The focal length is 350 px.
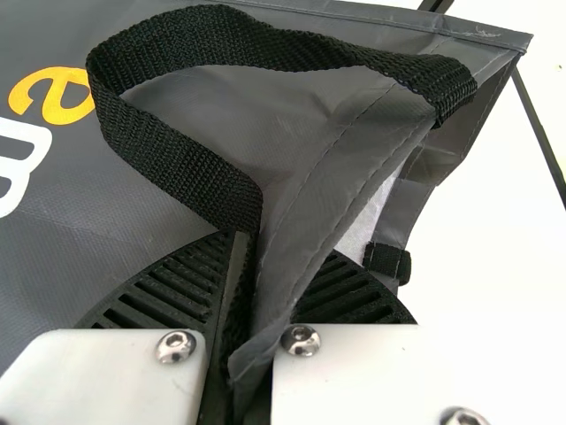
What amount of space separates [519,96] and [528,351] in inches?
13.33

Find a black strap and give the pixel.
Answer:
[177, 40]

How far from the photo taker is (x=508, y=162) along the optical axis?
43.8 cm

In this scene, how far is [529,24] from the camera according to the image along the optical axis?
0.530 m

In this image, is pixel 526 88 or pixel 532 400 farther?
pixel 526 88

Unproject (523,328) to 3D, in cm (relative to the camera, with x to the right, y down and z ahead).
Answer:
(25.9, 13.0, 36.8)

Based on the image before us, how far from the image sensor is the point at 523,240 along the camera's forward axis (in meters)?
0.404

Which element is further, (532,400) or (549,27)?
(549,27)

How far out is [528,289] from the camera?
1.259 feet

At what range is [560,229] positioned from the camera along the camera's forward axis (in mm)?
416

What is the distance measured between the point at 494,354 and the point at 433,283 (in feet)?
0.303

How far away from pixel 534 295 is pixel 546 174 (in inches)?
6.43

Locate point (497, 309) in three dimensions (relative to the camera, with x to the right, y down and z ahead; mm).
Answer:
(232, 111, 370)

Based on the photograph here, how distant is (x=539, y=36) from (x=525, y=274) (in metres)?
0.384

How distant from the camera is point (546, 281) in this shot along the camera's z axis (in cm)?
39.0

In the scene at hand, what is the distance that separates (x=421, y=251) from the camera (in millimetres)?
378

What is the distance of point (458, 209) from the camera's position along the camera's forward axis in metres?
0.403
